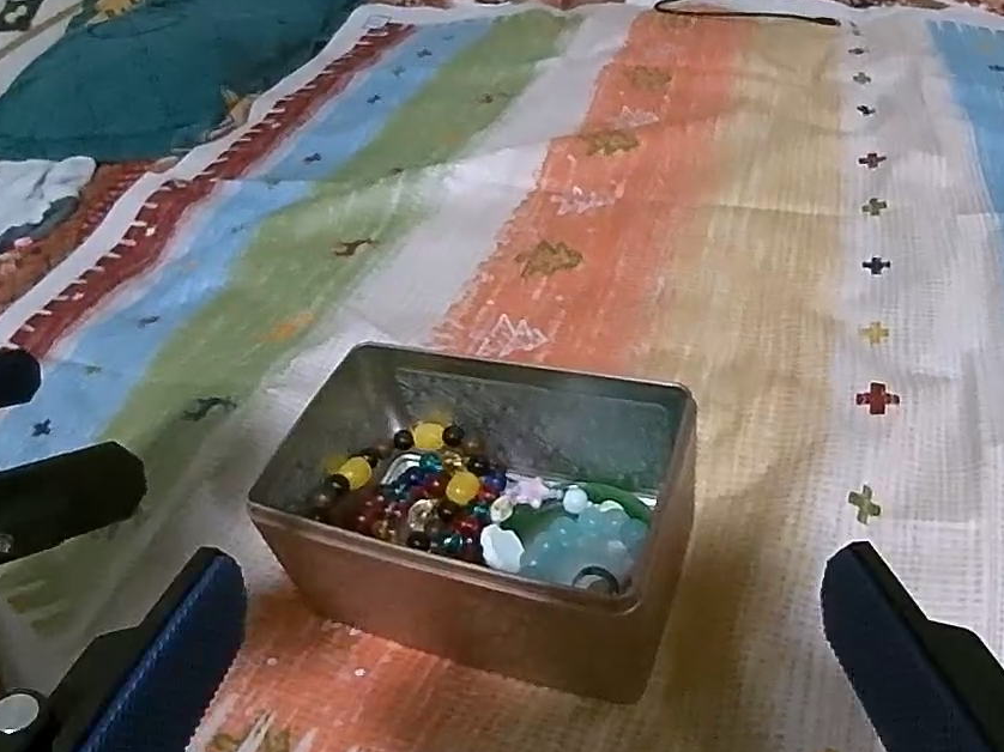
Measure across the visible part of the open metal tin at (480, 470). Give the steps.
Actual span ≈ 11.4 cm
Endpoints: (433, 654), (508, 363)
Span in pixels = √((508 − 433)² + (654 − 363)²) = 301 px
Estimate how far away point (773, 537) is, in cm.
27.2
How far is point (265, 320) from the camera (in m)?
0.437
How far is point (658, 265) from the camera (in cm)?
41.9
